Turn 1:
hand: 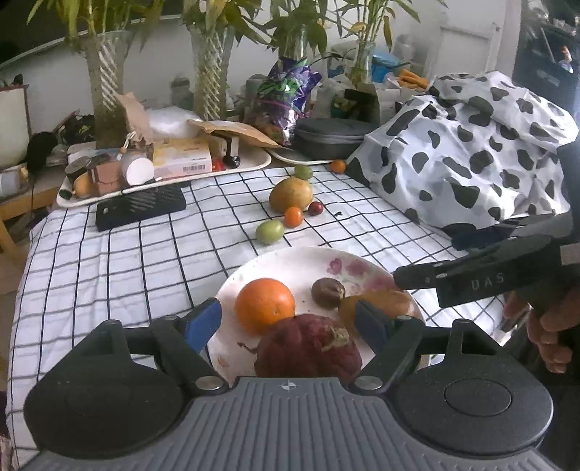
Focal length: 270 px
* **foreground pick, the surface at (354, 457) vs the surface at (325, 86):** surface at (354, 457)
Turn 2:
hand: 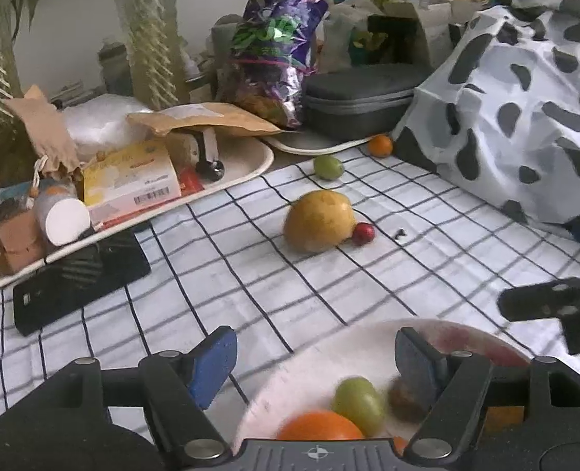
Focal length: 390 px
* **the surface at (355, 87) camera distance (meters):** 0.465
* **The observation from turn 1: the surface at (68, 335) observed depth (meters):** 0.195
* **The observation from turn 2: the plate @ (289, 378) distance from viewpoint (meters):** 0.216
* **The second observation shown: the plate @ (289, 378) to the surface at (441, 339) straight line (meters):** 0.103
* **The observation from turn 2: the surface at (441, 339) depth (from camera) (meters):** 0.233
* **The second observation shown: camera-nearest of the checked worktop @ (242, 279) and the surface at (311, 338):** surface at (311, 338)
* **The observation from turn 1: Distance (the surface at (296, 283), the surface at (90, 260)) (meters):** 0.264
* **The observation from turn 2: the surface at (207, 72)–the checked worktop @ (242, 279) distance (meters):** 0.648
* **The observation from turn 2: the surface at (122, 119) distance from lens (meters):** 0.447
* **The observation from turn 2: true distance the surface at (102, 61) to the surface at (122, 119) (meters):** 0.416
